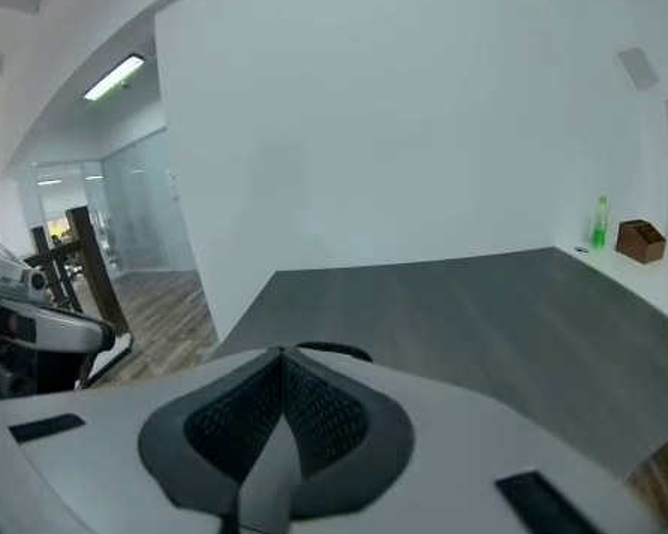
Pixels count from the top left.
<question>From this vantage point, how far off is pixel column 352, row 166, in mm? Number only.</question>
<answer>746</answer>
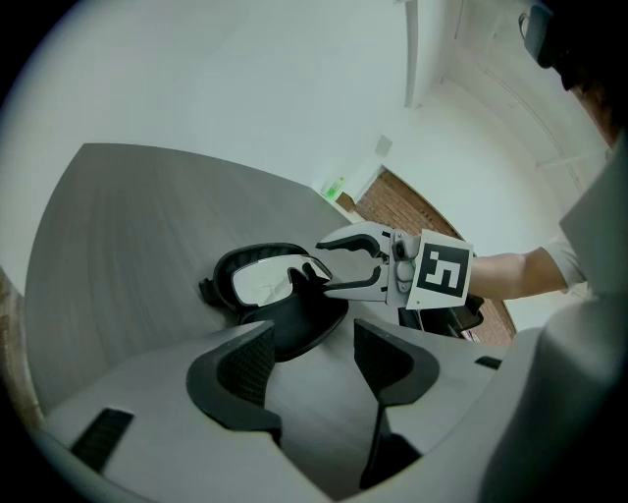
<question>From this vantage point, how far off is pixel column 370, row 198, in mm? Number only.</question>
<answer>1808</answer>
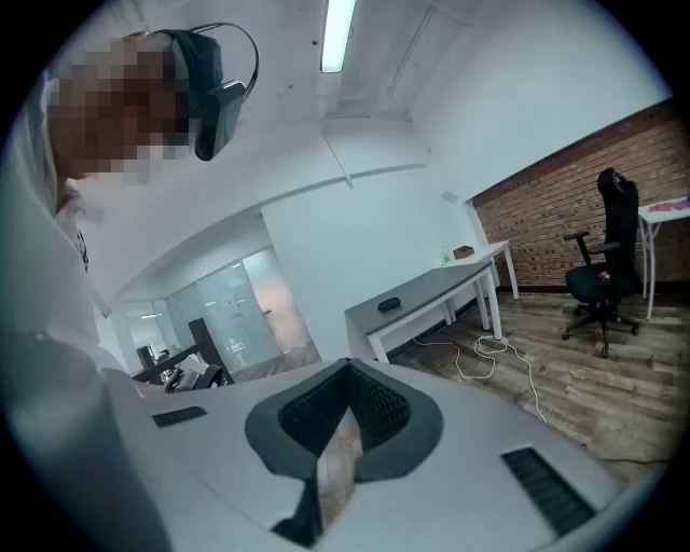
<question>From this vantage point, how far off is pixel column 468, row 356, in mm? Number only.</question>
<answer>1185</answer>
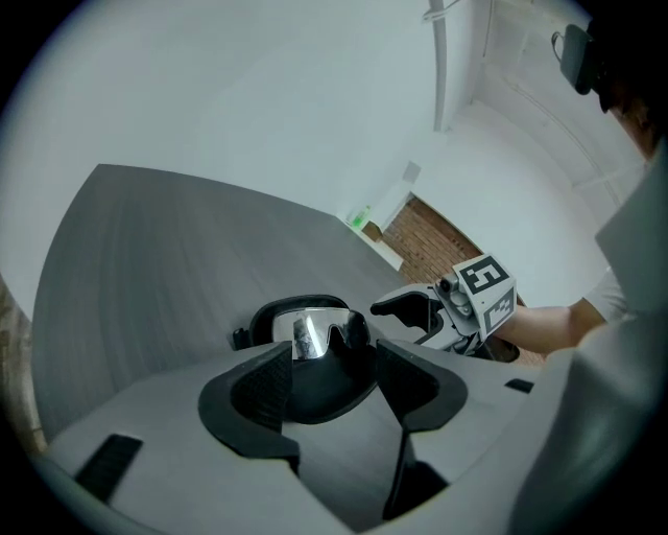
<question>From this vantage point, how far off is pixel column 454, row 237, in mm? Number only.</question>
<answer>1533</answer>
